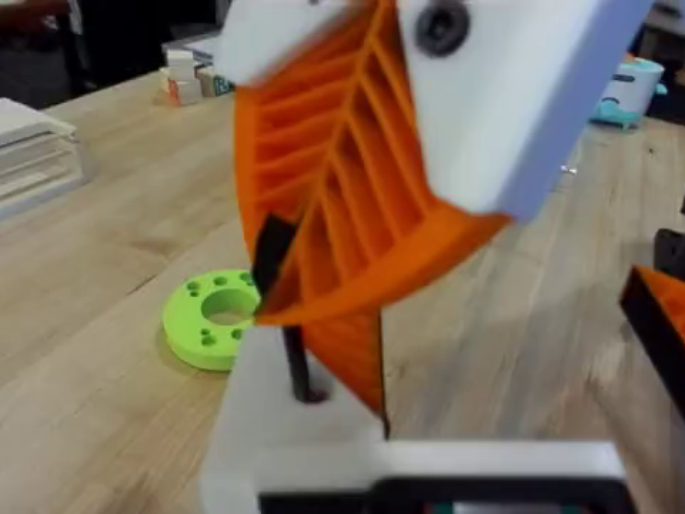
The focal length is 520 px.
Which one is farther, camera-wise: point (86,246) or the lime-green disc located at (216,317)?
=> Point (86,246).
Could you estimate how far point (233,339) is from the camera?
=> Around 358 mm.
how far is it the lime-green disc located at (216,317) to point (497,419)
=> Around 211 mm.
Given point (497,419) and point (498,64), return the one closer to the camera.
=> Point (498,64).
